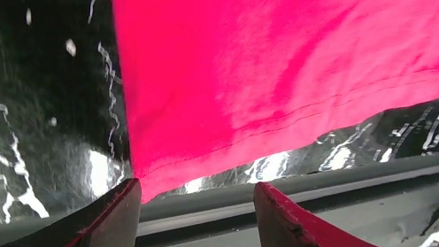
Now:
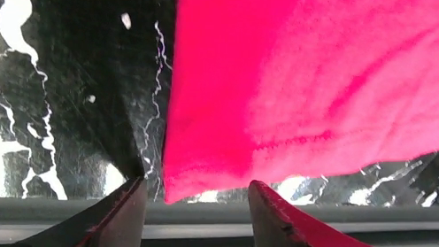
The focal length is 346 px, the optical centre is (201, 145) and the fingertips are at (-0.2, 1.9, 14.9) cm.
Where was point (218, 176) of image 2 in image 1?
[185, 170]
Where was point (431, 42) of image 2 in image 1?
[354, 18]
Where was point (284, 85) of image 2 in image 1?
[229, 79]
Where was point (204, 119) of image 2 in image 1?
[162, 122]
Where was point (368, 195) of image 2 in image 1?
[329, 161]
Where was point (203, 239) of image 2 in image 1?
[188, 227]
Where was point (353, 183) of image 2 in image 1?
[312, 153]
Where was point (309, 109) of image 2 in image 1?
[256, 96]
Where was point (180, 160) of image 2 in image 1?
[147, 162]
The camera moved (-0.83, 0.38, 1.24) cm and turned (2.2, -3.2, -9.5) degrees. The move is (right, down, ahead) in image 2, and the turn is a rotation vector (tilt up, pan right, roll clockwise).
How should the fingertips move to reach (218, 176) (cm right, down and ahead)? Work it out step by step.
Match in image 1: (185, 170)
Lens distortion: small
Without the rotation = (185, 170) rotated by (-2.2, 3.2, 9.5) degrees = (199, 182)
Parallax in x = 199 - 218 = -19 px
Pixels from centre = 199 - 201 = -2 px
Depth = (focal length * move right - pixels from centre * move ahead) / parallax = (346 * (-0.83) - (-2) * 1.24) / (-19) = (-287.18 - (-2.48)) / (-19) = -284.7 / (-19) = 15.0 cm
Right of the camera = (x - centre x) * depth / focal length = (218 - 201) * 15.0 / 346 = 0.7 cm
Down from the camera = (y - centre y) * depth / focal length = (176 - 145) * 15.0 / 346 = 1.3 cm
From the fingertips = (right, down, depth) - fingertips = (0.7, 1.3, 15.0) - (-0.2, 1.9, 14.9) = (0.9, -0.6, 0.1) cm
Between the fingers? maybe
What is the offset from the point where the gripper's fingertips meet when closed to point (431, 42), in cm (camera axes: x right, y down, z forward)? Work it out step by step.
Match in image 1: (354, 18)
Lens distortion: small
Without the rotation = (354, 18) rotated by (-2.2, 3.2, 9.5) degrees = (394, 58)
Parallax in x = 394 - 431 = -37 px
Pixels from centre = 394 - 201 = 193 px
Depth = (focal length * move right - pixels from centre * move ahead) / parallax = (346 * (-0.83) - 193 * 1.24) / (-37) = (-287.18 - 239.32) / (-37) = -526.5 / (-37) = 14.2 cm
Right of the camera ≈ 9.6 cm
Down from the camera ≈ -4.3 cm
From the fingertips = (right, down, depth) - fingertips = (9.6, -4.3, 14.2) - (-0.2, 1.9, 14.9) = (9.8, -6.2, -0.7) cm
Between the fingers? no
